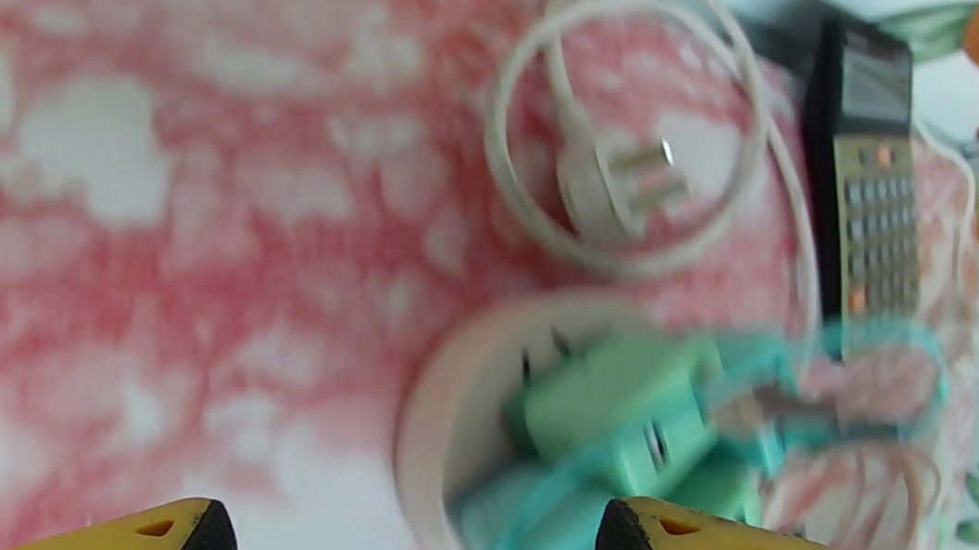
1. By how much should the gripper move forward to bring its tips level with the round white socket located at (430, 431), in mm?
about 61 mm
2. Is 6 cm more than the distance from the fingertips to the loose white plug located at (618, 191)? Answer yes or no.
no
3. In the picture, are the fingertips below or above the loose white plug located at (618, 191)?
below
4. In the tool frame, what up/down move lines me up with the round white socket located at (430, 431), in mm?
45 mm down
